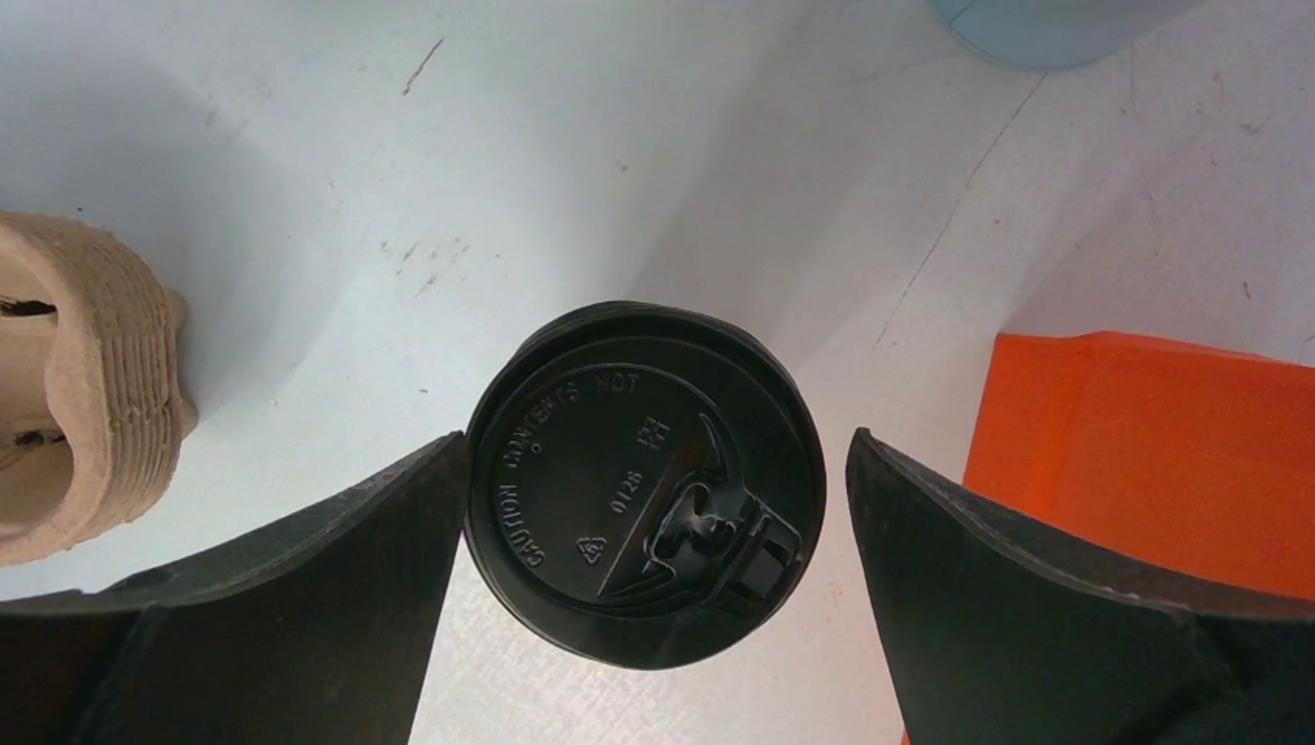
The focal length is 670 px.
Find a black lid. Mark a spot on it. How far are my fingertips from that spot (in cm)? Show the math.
Where the fingertips would meet: pixel (656, 449), depth: about 14.9 cm
Black lid: pixel (650, 480), depth: about 15.2 cm
Ahead = object depth - fingertip depth = 15.2 - 14.9 = 0.3 cm
Right of the fingertips: about -0.1 cm
Down from the fingertips: about 0.7 cm
Straight-line distance = sqrt(ahead^2 + right^2 + down^2) = sqrt(0.3^2 + (-0.1)^2 + 0.7^2) = 0.8 cm
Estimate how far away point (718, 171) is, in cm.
25.9
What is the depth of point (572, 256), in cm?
26.2
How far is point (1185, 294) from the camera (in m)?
0.27
